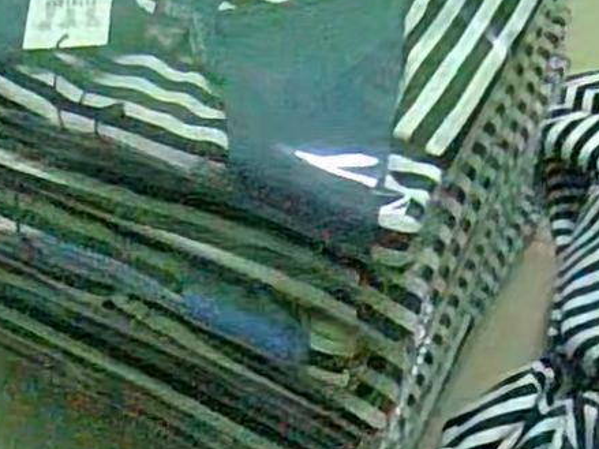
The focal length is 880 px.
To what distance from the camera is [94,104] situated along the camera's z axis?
351 millimetres

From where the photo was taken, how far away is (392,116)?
334 mm

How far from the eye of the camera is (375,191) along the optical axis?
0.31m

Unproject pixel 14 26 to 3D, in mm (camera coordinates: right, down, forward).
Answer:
(-121, -84, 366)

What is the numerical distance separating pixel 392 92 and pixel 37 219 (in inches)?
6.44

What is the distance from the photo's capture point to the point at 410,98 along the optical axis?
33.9cm

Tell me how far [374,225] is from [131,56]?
0.423 feet

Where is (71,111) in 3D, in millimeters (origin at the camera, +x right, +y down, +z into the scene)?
(-91, -45, 348)

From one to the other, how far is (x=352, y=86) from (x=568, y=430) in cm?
24.3

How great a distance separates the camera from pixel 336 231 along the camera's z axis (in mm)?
317

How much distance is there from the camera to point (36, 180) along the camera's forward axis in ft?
1.22

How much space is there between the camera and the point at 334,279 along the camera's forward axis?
1.091ft

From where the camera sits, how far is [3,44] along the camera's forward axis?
36.3 centimetres

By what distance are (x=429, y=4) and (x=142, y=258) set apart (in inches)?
6.35

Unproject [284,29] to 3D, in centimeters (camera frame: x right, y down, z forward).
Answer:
(-0.6, -8.2, 36.6)

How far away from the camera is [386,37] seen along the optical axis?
35.8 centimetres
